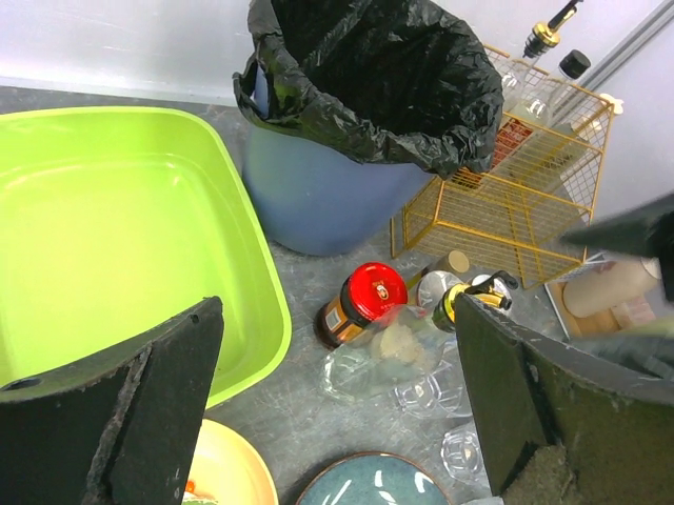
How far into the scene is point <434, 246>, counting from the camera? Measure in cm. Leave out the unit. 66.9
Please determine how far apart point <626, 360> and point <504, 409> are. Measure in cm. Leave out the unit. 20.6
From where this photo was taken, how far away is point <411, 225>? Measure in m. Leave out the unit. 0.654
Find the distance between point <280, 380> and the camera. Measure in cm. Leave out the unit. 48.3
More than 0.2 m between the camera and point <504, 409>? No.
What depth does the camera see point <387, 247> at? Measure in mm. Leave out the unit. 632
